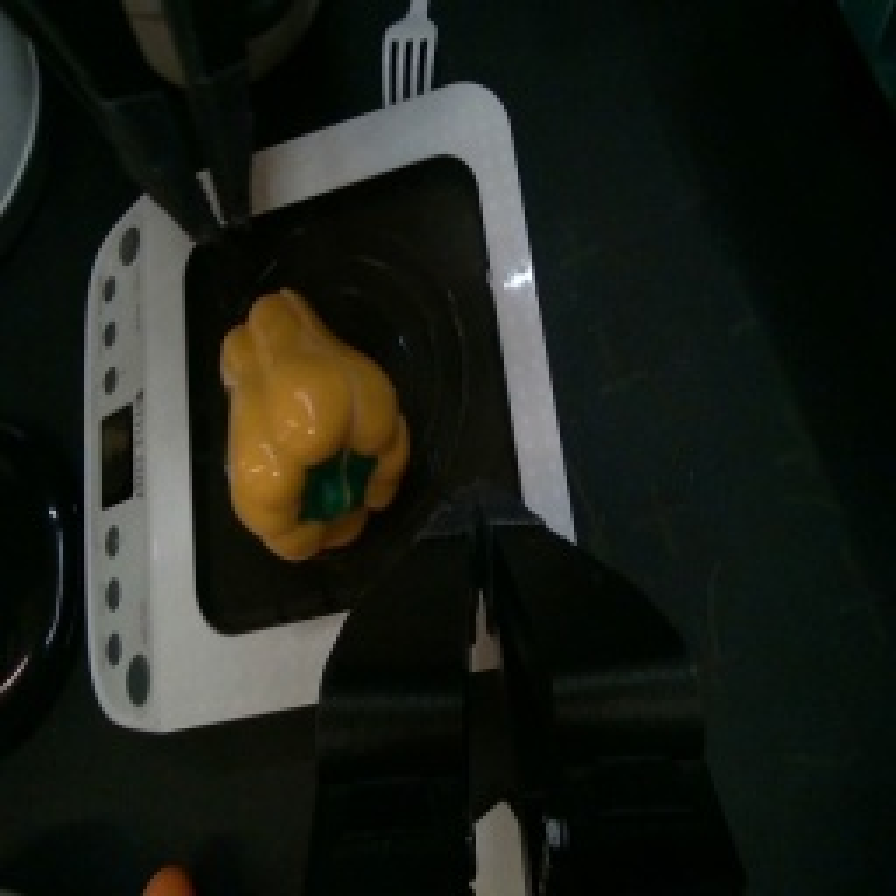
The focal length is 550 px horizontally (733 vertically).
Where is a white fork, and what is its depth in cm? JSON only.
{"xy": [407, 47], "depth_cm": 24.4}
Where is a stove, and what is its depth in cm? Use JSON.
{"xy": [516, 281], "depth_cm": 18.7}
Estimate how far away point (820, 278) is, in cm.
20.1
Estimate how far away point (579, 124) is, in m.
0.229
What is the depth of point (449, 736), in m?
0.070
